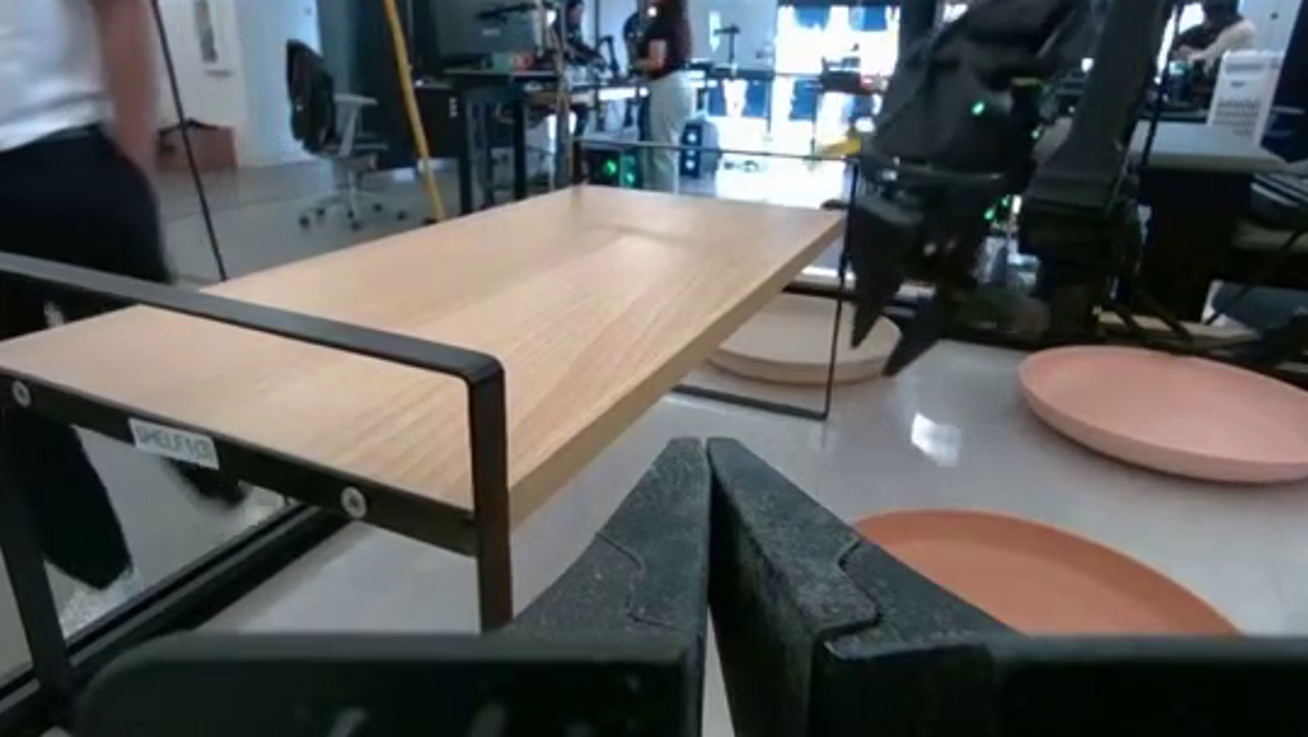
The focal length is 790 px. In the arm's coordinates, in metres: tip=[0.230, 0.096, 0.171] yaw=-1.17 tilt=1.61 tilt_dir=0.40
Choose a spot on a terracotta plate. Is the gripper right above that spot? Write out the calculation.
Terracotta plate: pixel (1056, 584)
Spot straight below the gripper: (698, 724)
Gap right in the image: about 0.190 m
Gap up in the image: about 0.220 m
Image right, in the arm's axes = (cos(yaw), sin(yaw)) = (cos(-1.17), sin(-1.17)) = (0.390, -0.921)
Image up, in the arm's axes = (-sin(yaw), cos(yaw)) = (0.921, 0.390)
Move = gap right * image right + gap up * image up = 0.190 * (0.390, -0.921) + 0.220 * (0.921, 0.390) = (0.277, -0.089) m
Goal = tip + move = (0.230, 0.096) + (0.277, -0.089) = (0.507, 0.007) m
Distance to move = sqrt(0.277^2 + (-0.089)^2) = 0.291 m
Lined up (within 0.02 m)? 0.291 >= 0.02, so no
